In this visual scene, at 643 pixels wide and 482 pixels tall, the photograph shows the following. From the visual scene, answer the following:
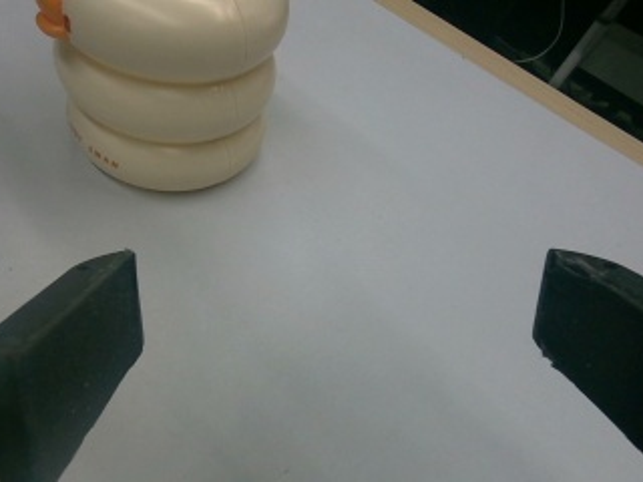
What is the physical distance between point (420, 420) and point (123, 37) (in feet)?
0.615

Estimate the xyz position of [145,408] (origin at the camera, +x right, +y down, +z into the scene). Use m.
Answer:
(-0.066, 0.063, 0.159)

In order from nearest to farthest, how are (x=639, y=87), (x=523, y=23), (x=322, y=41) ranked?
1. (x=322, y=41)
2. (x=639, y=87)
3. (x=523, y=23)

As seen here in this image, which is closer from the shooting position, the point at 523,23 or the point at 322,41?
the point at 322,41

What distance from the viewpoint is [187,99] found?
17.6cm

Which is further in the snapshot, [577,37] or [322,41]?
[577,37]

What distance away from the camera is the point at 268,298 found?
0.658ft

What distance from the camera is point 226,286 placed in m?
0.199

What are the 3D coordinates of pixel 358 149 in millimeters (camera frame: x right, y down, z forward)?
(23, -59, 282)

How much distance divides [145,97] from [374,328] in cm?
14.1

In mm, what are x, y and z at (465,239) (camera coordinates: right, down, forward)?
(82, -1, 256)

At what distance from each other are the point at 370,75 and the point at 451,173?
110mm

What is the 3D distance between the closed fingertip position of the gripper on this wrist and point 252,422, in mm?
88

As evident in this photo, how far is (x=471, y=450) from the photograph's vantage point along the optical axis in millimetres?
182

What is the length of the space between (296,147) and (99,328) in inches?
8.20

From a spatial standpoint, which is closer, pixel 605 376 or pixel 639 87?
pixel 605 376

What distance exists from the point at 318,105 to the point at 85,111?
15.7cm

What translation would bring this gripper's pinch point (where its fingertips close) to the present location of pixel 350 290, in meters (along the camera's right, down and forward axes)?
(0.012, 0.018, 0.102)

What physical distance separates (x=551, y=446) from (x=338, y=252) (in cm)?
12.7

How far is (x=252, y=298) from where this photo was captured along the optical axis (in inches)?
7.82

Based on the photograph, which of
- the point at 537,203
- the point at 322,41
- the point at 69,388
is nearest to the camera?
the point at 69,388

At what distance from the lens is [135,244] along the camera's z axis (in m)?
0.200

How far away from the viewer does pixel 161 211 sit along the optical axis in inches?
8.42

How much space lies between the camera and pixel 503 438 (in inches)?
7.43

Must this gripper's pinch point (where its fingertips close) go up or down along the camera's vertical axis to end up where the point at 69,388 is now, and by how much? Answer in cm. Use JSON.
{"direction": "down", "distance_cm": 1.7}

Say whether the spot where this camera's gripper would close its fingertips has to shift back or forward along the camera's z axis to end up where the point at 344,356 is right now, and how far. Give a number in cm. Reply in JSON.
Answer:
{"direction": "forward", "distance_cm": 8.0}

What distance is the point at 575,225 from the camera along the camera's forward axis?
28.9cm
